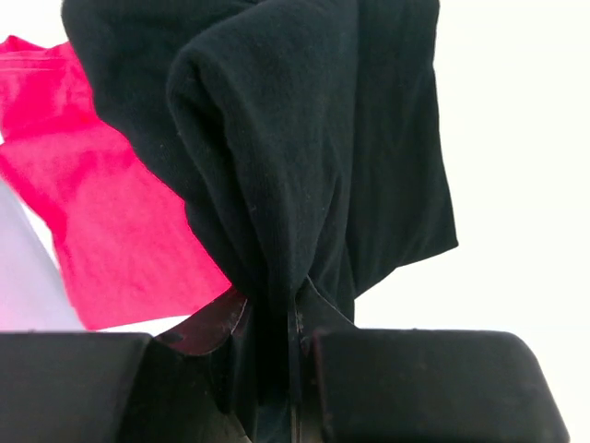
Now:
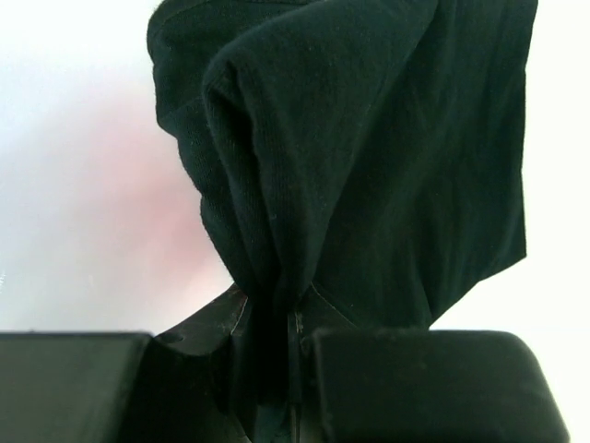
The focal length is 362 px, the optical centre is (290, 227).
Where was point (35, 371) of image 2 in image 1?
on the gripper
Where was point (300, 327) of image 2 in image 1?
on the gripper
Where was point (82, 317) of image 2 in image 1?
out of view
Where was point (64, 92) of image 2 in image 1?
out of view
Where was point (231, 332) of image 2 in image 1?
on the gripper
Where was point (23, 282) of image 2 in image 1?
out of view
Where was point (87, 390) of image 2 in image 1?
on the gripper
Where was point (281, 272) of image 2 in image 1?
moved
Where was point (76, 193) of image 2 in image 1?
out of view
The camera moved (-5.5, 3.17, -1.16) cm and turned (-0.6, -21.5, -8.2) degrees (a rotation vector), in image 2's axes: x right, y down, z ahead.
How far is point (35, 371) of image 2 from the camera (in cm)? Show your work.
In image 1: it moves with the camera, so can't triangulate
Estimated depth ≈ 3.1 cm
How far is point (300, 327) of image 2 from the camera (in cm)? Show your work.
In image 1: it moves with the camera, so can't triangulate
Estimated depth ≈ 8.0 cm
